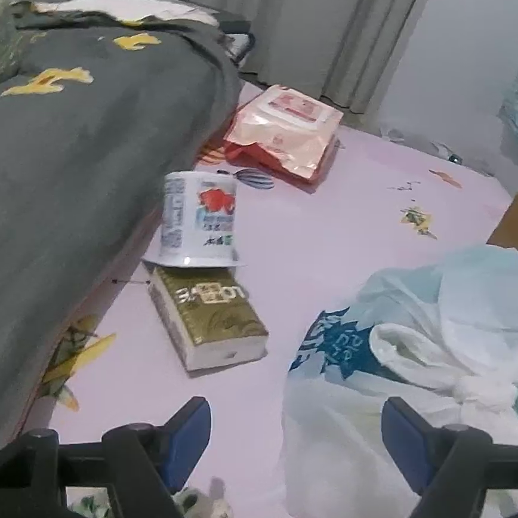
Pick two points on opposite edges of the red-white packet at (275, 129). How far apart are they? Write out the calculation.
Real span ~ 11.1 cm
Opposite edges: (234, 117), (334, 148)
Apparent span = sqrt((334 - 234)**2 + (148 - 117)**2) = 105 px
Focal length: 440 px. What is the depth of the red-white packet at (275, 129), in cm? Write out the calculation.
Depth = focal length * real span / apparent span = 440 * 11.1 / 105 = 46.5 cm
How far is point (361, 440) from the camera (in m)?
0.197
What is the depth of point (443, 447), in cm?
9.1
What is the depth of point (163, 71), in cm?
38.6
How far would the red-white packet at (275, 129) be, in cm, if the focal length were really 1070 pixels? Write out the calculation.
Depth = focal length * real span / apparent span = 1070 * 11.1 / 105 = 113.1 cm
